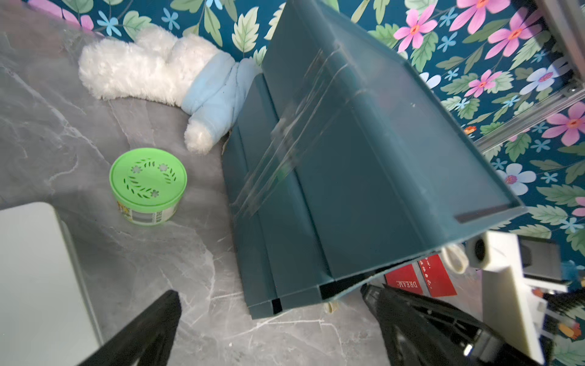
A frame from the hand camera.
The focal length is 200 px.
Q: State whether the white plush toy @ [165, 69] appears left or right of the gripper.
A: left
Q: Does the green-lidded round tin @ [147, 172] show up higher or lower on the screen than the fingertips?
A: higher
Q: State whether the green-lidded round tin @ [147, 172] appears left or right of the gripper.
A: left
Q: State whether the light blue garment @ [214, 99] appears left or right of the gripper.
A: left
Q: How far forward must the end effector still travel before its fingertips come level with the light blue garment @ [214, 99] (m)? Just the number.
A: 0.237
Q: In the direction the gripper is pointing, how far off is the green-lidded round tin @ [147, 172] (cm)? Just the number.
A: 13.2
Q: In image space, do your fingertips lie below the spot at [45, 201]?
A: yep
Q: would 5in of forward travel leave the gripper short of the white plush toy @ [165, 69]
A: yep
